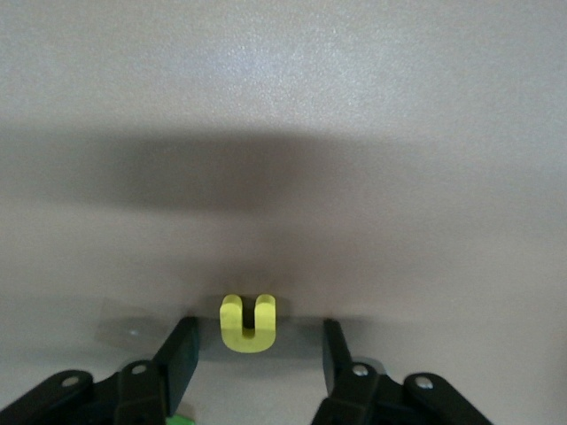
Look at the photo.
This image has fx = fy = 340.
Measured from the camera, the spot at pixel [242, 297] is 15.0 centimeters away.
Looking through the camera, the spot at pixel [24, 242] is about 14.0 centimeters away.
The estimated depth of the spot at pixel [400, 214] from the camera is 14.2 centimeters.
The spot at pixel [155, 50] lies at a distance from the spot at pixel [400, 214] of about 11.3 centimeters.
The z-distance from the camera to the spot at pixel [155, 50] is 12.4 centimeters.
